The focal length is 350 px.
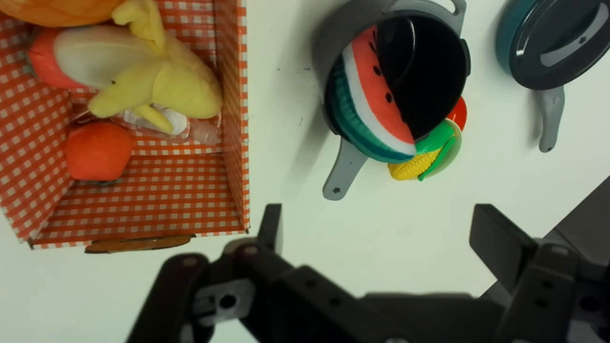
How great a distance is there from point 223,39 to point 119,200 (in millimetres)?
172

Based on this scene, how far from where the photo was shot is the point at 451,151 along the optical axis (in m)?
0.36

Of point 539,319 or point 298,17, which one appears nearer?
point 539,319

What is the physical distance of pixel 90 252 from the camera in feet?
0.87

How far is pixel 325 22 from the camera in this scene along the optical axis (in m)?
0.31

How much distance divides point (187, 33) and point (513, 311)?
0.978 ft

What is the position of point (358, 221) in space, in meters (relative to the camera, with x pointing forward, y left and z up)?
(0.482, -0.071, -0.067)

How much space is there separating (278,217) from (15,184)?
22.8 cm

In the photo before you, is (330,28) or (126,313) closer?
(330,28)

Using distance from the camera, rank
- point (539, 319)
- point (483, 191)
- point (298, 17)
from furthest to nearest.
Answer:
point (483, 191) > point (298, 17) > point (539, 319)

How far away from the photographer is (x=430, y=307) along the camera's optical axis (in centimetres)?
9.2

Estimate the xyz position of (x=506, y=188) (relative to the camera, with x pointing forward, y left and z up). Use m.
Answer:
(0.493, -0.281, -0.023)

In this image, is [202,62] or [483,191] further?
[483,191]

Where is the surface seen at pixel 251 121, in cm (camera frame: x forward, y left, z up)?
(35.8, 5.7, 5.2)

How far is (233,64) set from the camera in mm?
238

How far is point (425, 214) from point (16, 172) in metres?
0.45

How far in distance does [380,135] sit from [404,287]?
0.43m

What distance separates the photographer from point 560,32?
32.1 cm

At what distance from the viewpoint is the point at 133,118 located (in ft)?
1.03

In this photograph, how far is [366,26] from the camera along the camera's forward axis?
9.22 inches

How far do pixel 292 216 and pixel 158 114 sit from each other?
0.23 metres

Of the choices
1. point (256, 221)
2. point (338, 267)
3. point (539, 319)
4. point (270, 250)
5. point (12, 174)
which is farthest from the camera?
point (338, 267)

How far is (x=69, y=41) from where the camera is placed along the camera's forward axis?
0.22 metres
